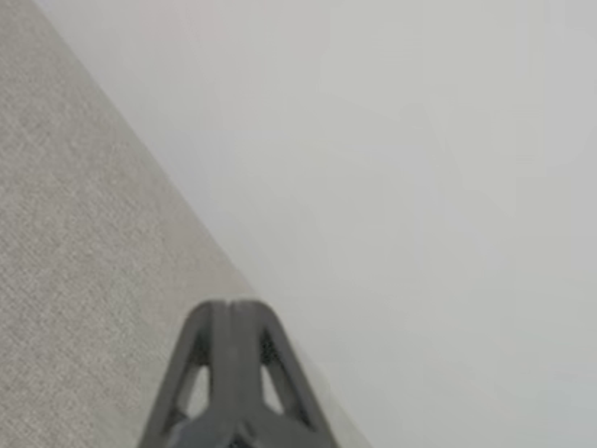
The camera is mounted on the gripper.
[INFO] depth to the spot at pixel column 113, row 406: 0.266 m.
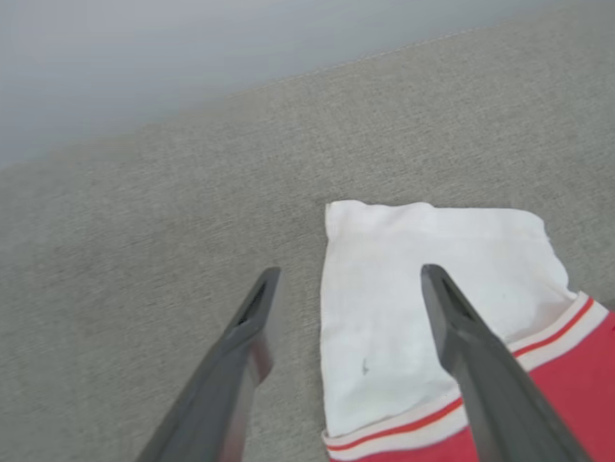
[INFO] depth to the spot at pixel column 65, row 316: 0.219 m.
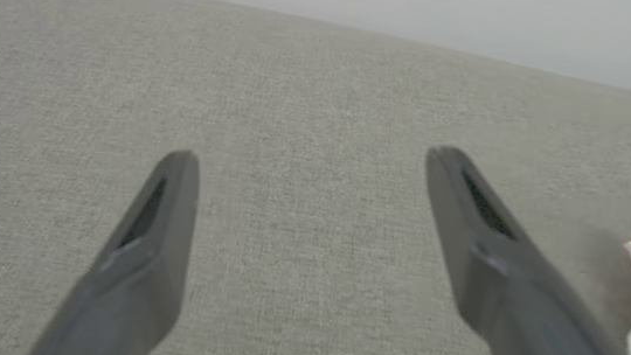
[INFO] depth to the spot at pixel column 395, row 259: 0.257 m.
